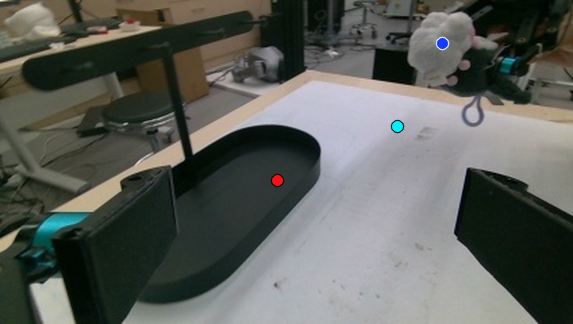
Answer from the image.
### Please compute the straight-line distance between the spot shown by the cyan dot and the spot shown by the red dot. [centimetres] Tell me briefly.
roughly 24.1 cm

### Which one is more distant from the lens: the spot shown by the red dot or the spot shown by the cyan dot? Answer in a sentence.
I'd go with the spot shown by the cyan dot.

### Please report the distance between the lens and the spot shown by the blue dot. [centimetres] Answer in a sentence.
It's 25.4 cm away.

